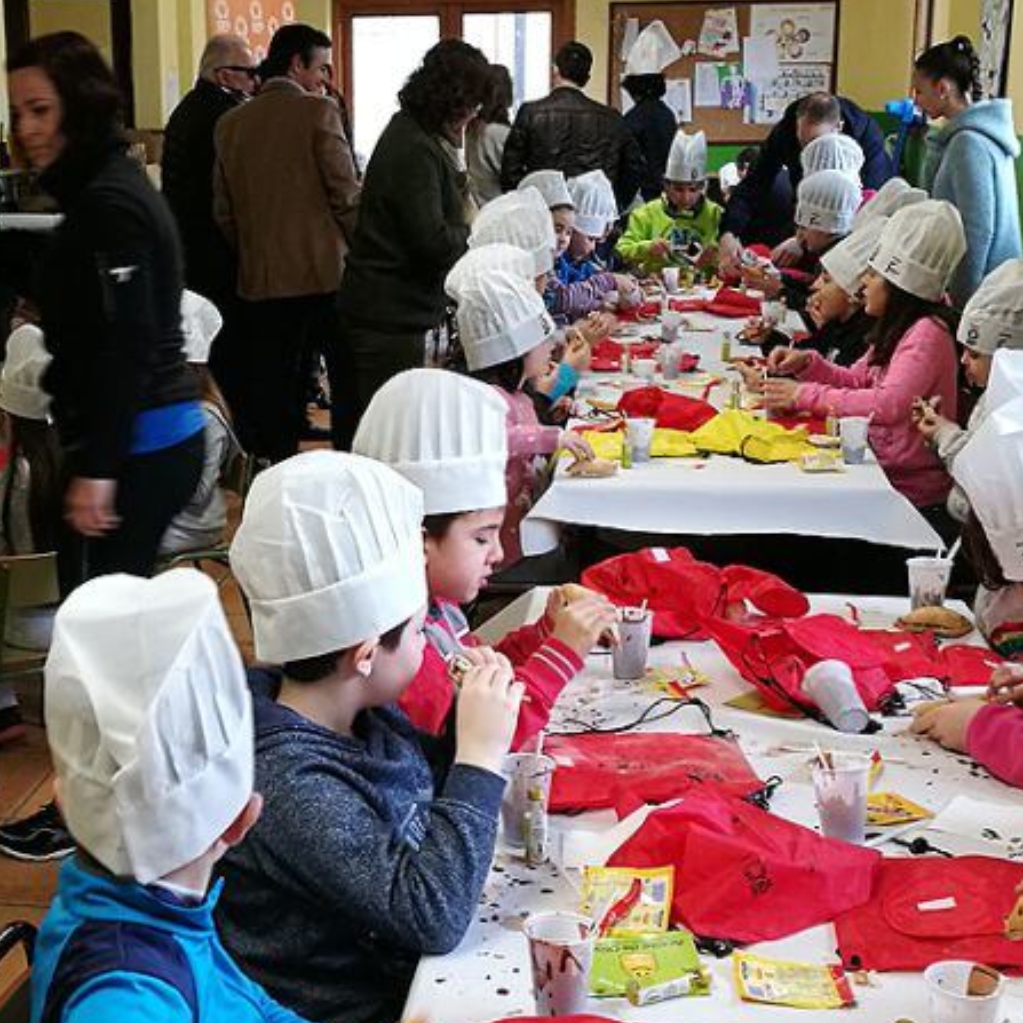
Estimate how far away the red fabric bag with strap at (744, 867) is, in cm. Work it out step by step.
Edge pixels: (642, 817), (864, 904)
True span ~ 31.0 cm
Apparent span = sqrt((864 - 642)**2 + (904 - 817)**2) = 238 px
Focal length ~ 1740 px
Distance from the camera = focal length * true span / apparent span = 1740 * 31.0 / 238 = 226.6 cm
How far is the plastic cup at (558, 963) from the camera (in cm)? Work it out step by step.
Edge pixels: (555, 910), (568, 1015)
True span ~ 11.9 cm
Apparent span = sqrt((568 - 555)**2 + (1015 - 910)**2) = 106 px
Distance from the camera = focal length * true span / apparent span = 1740 * 11.9 / 106 = 195.3 cm
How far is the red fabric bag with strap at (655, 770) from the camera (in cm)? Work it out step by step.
Edge pixels: (551, 782), (763, 782)
True span ~ 32.0 cm
Apparent span = 763 - 551 = 212 px
Distance from the camera = focal length * true span / apparent span = 1740 * 32.0 / 212 = 262.6 cm
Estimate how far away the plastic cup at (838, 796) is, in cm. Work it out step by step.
Edge pixels: (843, 750), (837, 840)
True span ~ 12.4 cm
Apparent span = sqrt((843 - 837)**2 + (840 - 750)**2) = 90 px
Distance from the camera = focal length * true span / apparent span = 1740 * 12.4 / 90 = 239.7 cm
